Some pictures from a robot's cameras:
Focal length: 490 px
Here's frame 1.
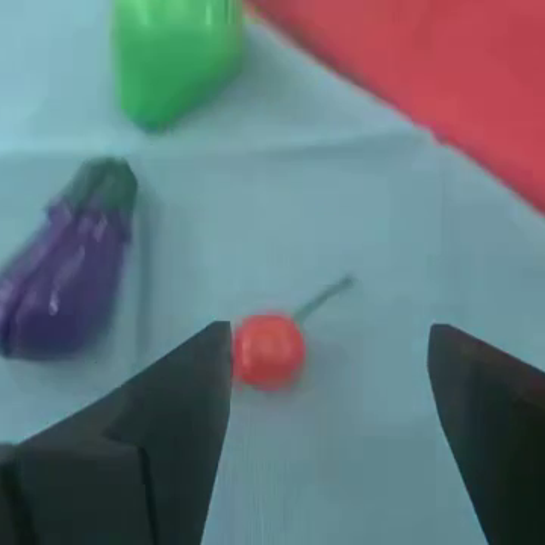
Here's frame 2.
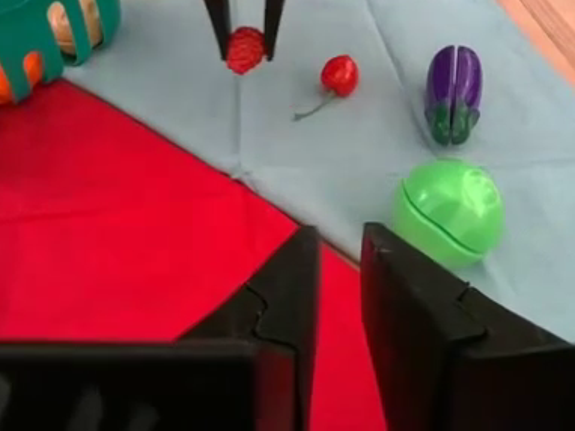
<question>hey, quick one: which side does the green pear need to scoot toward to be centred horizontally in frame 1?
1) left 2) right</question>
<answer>2)</answer>
